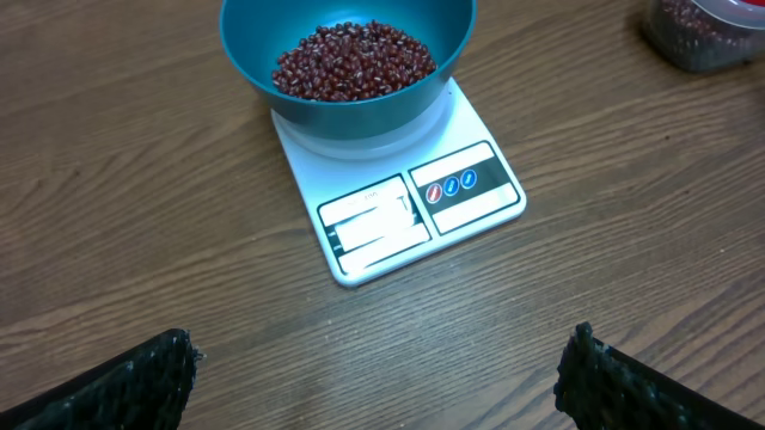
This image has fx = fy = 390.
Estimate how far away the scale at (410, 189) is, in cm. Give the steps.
True span ≈ 15.2 cm
Opposite edges: (304, 203), (487, 128)
Span in pixels = √((487 - 304)² + (203 - 128)²) = 198 px
Depth = focal length · true span / span in pixels = 390 · 15.2 / 198 = 29.9 cm
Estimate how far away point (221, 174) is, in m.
0.32
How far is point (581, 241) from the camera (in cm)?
28.7
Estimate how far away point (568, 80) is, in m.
0.35
